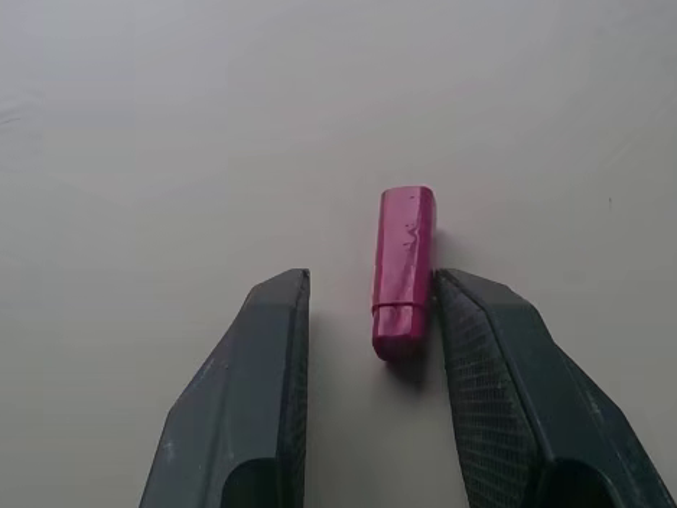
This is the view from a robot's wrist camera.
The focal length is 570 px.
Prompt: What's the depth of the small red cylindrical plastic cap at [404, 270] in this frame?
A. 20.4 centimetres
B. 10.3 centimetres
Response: B. 10.3 centimetres

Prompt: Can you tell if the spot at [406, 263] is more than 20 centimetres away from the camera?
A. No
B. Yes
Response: A. No

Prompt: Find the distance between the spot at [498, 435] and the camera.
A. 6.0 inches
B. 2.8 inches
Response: B. 2.8 inches

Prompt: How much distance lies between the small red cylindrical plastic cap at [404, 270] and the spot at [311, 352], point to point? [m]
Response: 0.022 metres.

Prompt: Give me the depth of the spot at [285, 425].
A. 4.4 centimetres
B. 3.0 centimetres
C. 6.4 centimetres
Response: C. 6.4 centimetres

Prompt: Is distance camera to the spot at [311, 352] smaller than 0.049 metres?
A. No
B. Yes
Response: A. No

